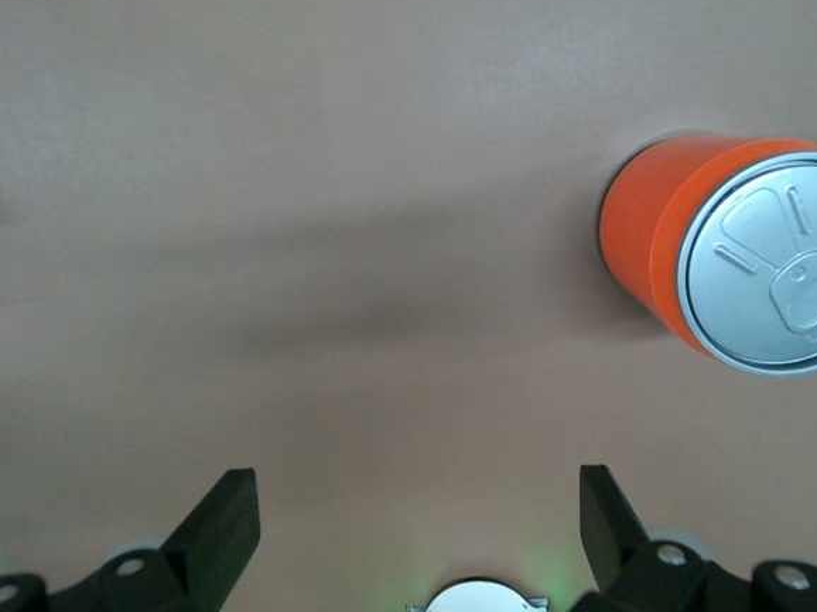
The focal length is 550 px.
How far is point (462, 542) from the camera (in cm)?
69.2
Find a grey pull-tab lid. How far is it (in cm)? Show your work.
Position in the image: (789, 262)
Opposite edges: (790, 154), (790, 373)
Apparent size = 373 - 154 = 219 px
Actual size ≈ 16.2 cm
Distance from the camera = focal length * actual size / apparent size = 550 * 16.2 / 219 = 40.7 cm
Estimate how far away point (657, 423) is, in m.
0.642
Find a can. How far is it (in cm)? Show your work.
Position in the image: (761, 245)
Opposite edges: (747, 371), (756, 138)
Apparent size = sqrt((756 - 747)^2 + (371 - 138)^2) = 233 px
Actual size ≈ 17.1 cm
Distance from the camera = focal length * actual size / apparent size = 550 * 17.1 / 233 = 40.4 cm
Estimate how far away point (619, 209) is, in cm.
51.4
